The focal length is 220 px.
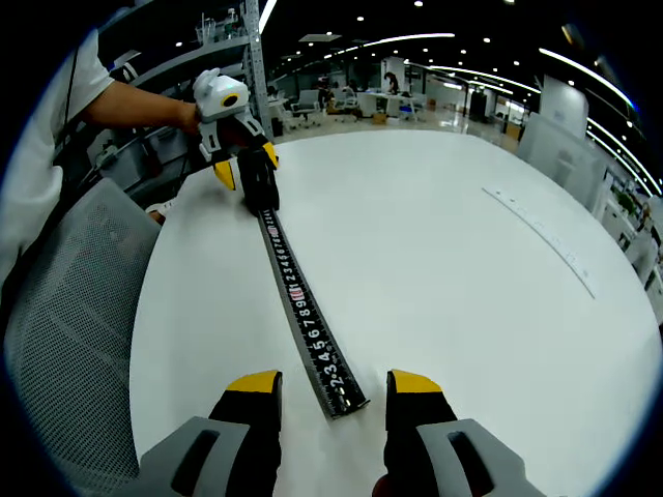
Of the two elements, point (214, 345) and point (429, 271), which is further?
point (429, 271)

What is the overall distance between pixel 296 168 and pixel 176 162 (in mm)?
1067

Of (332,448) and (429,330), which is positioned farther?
(429,330)

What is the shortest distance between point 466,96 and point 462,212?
607.0 cm

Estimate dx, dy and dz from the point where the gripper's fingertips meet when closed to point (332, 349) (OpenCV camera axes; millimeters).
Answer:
(-6, -2, 18)

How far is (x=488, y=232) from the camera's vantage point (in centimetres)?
23.8

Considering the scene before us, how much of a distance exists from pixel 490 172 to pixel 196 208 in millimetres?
614

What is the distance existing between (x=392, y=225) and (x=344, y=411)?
20.3cm

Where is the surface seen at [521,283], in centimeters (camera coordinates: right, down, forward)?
(21.0, 2.3, 18.0)

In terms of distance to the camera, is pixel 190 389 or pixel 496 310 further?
pixel 496 310

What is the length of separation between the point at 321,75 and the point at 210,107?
228.17 inches

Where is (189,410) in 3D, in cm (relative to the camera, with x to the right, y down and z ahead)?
(-11.3, 11.5, 11.3)

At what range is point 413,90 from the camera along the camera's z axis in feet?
13.23

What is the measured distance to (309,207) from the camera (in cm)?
28.3

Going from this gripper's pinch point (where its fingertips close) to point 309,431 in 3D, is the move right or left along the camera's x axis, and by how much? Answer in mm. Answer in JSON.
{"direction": "left", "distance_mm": 21}

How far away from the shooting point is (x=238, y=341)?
0.522ft

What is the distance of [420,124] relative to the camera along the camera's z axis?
3.61 m

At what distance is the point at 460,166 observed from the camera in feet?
1.28

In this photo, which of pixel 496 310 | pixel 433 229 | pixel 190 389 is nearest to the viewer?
pixel 190 389

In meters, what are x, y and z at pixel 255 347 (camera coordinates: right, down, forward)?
(-0.063, 0.067, 0.156)

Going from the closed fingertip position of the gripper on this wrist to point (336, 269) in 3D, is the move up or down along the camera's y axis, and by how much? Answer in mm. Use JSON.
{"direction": "up", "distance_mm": 55}

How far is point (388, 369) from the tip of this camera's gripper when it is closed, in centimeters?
4.1

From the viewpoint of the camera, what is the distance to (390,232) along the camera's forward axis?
0.24 meters

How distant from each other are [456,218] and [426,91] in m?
6.00

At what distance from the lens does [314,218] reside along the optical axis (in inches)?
10.42

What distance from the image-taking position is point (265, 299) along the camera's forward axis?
187 millimetres

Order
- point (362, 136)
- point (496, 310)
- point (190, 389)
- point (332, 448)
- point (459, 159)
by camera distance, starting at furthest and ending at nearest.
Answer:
point (362, 136), point (459, 159), point (496, 310), point (190, 389), point (332, 448)
